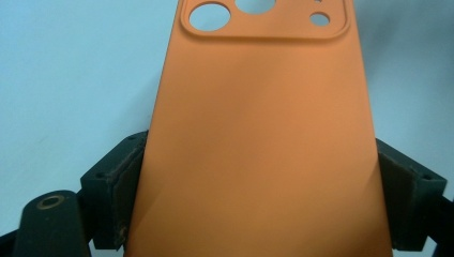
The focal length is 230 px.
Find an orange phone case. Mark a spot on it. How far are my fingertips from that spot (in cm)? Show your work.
Where the fingertips would meet: pixel (246, 144), depth ≈ 11.4 cm
Orange phone case: pixel (260, 181), depth ≈ 6.5 cm
Ahead = object depth − fingertip depth = 6.5 − 11.4 = -4.9 cm
Right of the fingertips ≈ 0.0 cm
Down from the fingertips ≈ 0.7 cm
Straight-line distance = √(ahead² + right² + down²) = √((-4.9)² + 0.0² + 0.7²) = 4.9 cm
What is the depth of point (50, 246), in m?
0.05
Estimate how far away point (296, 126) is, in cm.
7.0
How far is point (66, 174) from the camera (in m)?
0.16
